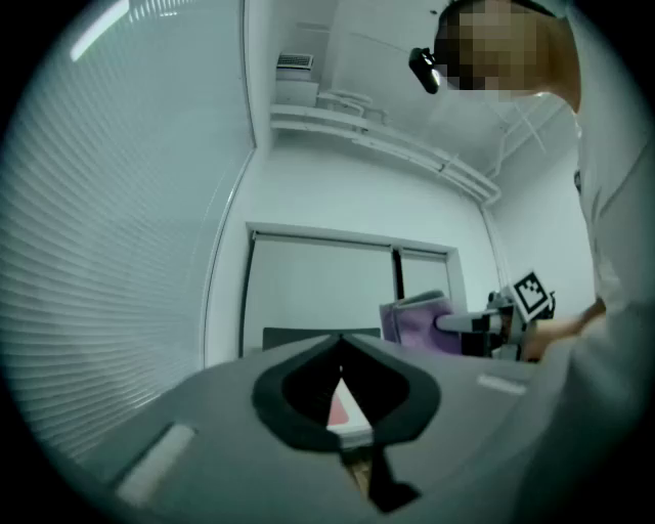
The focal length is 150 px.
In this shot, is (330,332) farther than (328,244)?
No

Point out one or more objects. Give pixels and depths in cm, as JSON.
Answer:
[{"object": "cloth", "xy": [417, 320], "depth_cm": 23.5}]

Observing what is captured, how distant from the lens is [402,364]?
2.45 inches

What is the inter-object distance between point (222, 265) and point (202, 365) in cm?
62.5

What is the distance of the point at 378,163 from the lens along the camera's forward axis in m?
1.719

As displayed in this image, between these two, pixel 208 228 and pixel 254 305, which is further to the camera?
pixel 254 305

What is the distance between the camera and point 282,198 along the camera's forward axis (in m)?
1.319

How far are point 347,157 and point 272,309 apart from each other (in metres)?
1.834

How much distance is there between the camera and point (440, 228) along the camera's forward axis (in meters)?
1.579

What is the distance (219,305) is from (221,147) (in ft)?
3.237

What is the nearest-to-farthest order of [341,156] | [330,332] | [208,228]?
[208,228], [330,332], [341,156]

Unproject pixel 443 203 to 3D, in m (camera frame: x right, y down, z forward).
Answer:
(1.518, -0.774, 1.750)

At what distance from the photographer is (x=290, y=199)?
52.34 inches

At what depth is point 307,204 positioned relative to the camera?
52.98 inches

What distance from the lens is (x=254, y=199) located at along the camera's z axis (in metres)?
1.261

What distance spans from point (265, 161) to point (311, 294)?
56.95 inches

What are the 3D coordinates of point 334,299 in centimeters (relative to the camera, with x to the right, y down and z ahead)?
(2.4, 33.0, 127.7)

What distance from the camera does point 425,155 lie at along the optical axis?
153.0 cm
